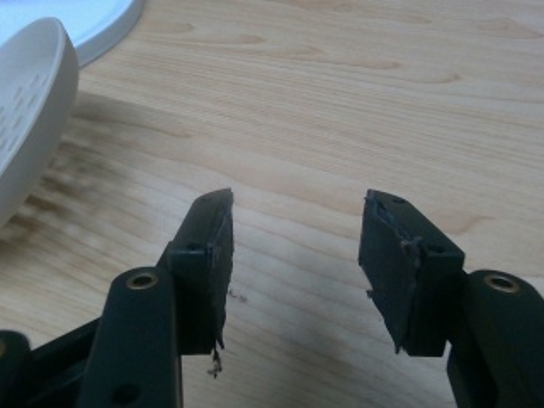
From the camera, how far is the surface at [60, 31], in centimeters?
13.5 cm or so.
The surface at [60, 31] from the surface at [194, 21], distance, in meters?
Looks like 0.131 m.
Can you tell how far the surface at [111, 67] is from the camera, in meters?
That's 0.216 m.
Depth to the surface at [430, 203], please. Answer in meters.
The camera is 0.158 m from the surface at [430, 203].
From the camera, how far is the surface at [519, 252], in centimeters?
I'd estimate 14.4 cm.
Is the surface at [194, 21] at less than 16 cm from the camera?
No
